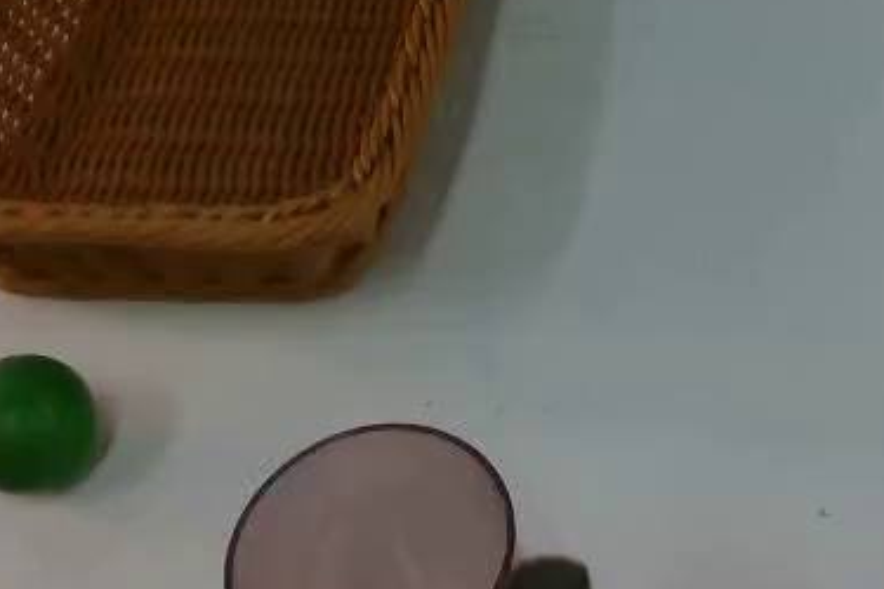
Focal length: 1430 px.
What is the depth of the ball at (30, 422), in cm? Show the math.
Actual span ≈ 4.4 cm
Endpoints: (30, 354), (30, 493)
Span in pixels = 493 - 354 = 139 px
Depth = focal length * actual span / span in pixels = 1430 * 4.4 / 139 = 45.3 cm
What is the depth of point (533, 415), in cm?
48.0
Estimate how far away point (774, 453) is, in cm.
46.3
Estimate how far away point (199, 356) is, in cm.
50.9
